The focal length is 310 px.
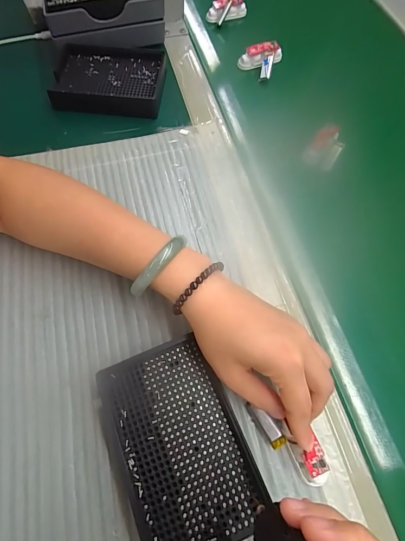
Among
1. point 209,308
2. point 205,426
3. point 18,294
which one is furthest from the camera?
point 18,294

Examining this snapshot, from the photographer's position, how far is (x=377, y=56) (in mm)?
519

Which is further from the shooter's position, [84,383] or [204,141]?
[204,141]

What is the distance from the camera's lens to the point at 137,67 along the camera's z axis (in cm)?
38.0

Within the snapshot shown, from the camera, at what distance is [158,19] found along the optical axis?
375 mm

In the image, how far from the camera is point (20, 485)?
0.789 feet

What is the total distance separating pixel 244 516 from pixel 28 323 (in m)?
0.227

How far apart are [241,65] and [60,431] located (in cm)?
48.1

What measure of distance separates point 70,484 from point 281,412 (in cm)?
17.0

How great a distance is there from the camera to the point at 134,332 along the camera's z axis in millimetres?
288

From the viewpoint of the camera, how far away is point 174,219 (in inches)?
12.84

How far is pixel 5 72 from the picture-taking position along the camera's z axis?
1.259ft

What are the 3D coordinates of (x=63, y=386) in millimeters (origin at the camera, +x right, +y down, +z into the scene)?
(-122, 98, 264)

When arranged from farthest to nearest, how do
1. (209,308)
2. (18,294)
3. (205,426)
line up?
(18,294) > (205,426) > (209,308)

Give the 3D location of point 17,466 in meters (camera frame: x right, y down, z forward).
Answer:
(-0.149, 0.153, 0.244)

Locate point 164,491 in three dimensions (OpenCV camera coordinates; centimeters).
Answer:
(-3.1, 15.7, 23.7)

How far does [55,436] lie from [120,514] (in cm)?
7.4

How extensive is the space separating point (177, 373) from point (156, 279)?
3.27 inches

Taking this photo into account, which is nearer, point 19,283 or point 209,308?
point 209,308

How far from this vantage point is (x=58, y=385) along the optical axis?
0.263 metres

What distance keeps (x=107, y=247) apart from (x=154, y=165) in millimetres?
148

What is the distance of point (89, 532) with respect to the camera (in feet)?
0.777

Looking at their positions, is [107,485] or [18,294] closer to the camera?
[107,485]
